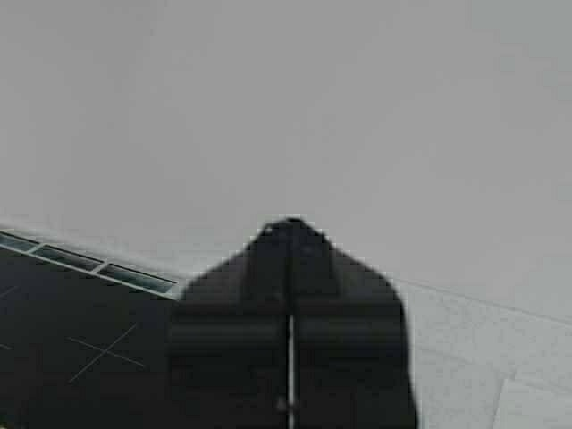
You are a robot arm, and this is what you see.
The surface at (x=523, y=248) sits twenty-five inches from the camera.
The range from the camera to the surface at (x=436, y=277) is twenty-eight inches.
Measured in 3D, the distance from the surface at (x=318, y=87) to the surface at (x=523, y=248) is twelve inches.
The distance from the camera to the surface at (x=232, y=32) is twenty-eight inches.
The estimated depth of the surface at (x=211, y=172) from the camera is thirty-two inches.
The surface at (x=288, y=142) has a depth from the camera of twenty-eight inches.
For the surface at (x=147, y=87) versus the surface at (x=318, y=87), closer to the camera is the surface at (x=318, y=87).
Measured point to point, the surface at (x=211, y=172) and the surface at (x=232, y=32) are eight inches apart.
